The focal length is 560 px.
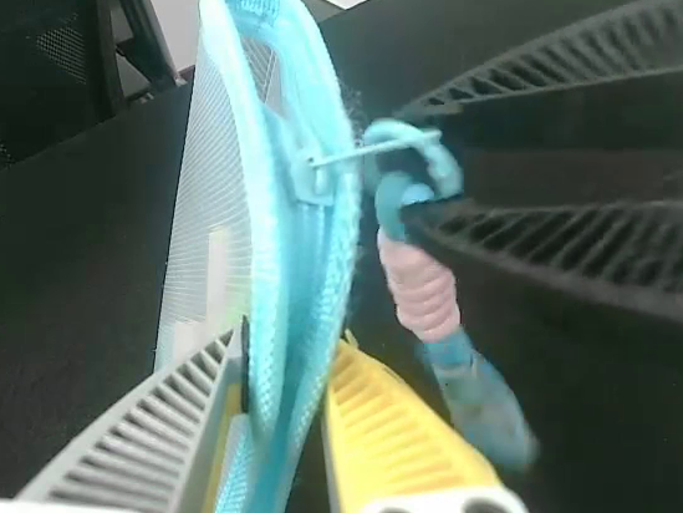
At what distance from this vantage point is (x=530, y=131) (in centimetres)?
12.6

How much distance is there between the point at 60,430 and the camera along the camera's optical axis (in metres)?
0.298

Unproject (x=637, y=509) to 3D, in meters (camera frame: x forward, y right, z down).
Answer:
(0.242, 0.121, 0.103)

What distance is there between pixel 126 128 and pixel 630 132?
1.418 feet

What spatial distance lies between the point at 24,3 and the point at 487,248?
17.75 inches

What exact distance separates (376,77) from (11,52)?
29.0 cm

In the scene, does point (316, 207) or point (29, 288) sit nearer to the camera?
point (316, 207)

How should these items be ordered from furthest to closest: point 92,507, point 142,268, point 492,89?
point 142,268 → point 492,89 → point 92,507

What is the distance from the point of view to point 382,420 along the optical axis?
10.3 cm

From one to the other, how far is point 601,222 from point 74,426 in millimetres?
289

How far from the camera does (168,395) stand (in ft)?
0.327

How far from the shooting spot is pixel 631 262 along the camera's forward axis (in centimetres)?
9.5

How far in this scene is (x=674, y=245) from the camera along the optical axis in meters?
0.093

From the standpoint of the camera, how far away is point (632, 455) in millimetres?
256

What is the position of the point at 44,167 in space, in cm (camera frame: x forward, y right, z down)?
(44.8, -24.2, -7.2)

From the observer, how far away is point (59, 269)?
373mm

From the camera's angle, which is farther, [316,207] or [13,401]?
[13,401]

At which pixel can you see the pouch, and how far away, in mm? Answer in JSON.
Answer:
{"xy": [264, 221], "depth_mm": 107}

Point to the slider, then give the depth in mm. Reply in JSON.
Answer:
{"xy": [306, 169], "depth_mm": 116}
